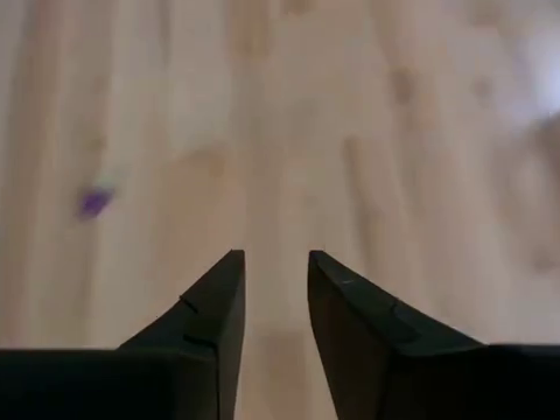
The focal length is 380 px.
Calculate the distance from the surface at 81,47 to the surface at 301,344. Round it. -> roughly 29 centimetres
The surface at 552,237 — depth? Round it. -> About 28 centimetres.
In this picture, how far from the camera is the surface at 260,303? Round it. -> Maybe 24 centimetres.
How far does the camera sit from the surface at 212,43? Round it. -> Maybe 31 centimetres.
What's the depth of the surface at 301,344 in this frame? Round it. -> That's 24 centimetres.
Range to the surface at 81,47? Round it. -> The depth is 30 centimetres.
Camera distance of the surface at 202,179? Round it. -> Maybe 27 centimetres.
